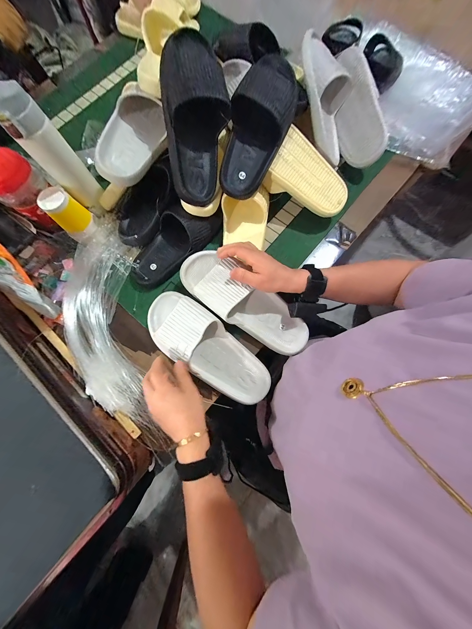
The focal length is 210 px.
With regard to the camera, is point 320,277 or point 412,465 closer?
point 412,465

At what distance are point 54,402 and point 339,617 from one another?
40.3cm

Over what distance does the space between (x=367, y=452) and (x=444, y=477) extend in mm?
53

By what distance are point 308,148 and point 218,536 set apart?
666 millimetres

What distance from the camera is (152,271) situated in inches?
18.39

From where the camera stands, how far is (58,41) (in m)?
1.33

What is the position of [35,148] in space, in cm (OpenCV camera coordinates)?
(-33.6, -27.8, 35.6)

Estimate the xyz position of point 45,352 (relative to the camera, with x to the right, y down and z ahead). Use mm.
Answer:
(-358, 72, 398)

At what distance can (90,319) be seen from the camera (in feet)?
1.45

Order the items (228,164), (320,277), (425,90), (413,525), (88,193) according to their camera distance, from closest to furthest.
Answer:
(413,525)
(320,277)
(228,164)
(88,193)
(425,90)

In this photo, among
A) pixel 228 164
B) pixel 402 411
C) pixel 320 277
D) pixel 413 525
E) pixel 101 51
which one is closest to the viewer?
pixel 413 525

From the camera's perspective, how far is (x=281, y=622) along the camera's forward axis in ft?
0.64

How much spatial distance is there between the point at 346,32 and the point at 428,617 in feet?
3.68

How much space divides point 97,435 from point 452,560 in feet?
1.33

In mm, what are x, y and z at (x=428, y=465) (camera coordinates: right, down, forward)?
(137, 107, 150)

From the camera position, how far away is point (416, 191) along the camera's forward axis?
4.147 ft

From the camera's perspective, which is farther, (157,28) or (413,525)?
(157,28)

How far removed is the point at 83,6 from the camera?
2.659 feet

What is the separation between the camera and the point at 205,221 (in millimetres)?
463

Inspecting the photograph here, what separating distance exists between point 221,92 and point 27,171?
1.277 feet

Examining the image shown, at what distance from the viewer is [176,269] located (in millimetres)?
470

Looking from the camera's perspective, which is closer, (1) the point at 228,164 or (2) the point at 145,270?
(1) the point at 228,164

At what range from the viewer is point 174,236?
0.47m
